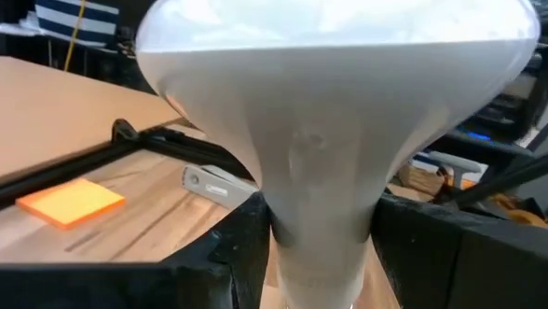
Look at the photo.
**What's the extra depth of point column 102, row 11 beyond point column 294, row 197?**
1860mm

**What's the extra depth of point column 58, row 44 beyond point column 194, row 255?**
1968mm

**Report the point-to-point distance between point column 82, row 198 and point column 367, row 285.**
348mm

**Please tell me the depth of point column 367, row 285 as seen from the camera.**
329mm

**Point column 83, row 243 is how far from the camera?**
308mm

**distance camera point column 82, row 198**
368mm

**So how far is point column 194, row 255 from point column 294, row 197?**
35mm

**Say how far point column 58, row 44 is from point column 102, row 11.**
389mm

